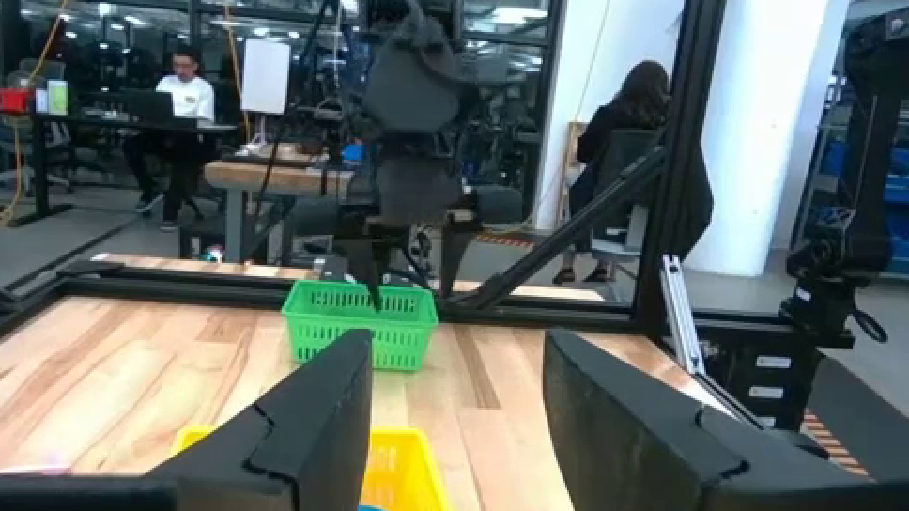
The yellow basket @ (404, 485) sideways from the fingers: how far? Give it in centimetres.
1.2 to the left
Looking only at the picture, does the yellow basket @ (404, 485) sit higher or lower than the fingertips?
lower
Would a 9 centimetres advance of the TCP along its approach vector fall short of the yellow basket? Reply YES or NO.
YES
